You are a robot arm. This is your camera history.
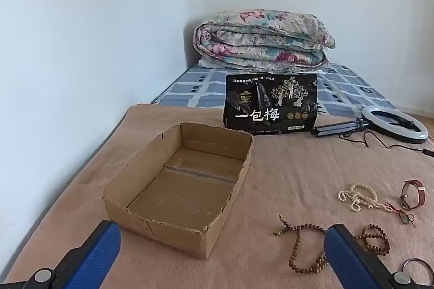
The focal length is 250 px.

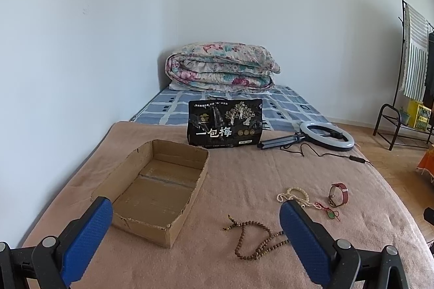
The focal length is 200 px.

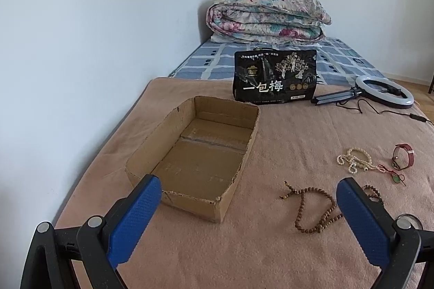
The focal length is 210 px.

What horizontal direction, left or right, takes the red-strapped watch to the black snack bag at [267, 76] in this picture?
left
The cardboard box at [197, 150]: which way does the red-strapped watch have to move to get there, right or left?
left
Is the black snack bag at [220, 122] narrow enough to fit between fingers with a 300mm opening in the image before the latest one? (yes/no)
Yes
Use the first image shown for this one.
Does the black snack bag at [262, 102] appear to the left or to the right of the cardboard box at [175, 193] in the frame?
right
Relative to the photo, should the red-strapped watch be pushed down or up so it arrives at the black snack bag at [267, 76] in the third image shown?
up
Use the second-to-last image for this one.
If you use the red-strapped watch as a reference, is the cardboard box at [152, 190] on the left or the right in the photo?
left
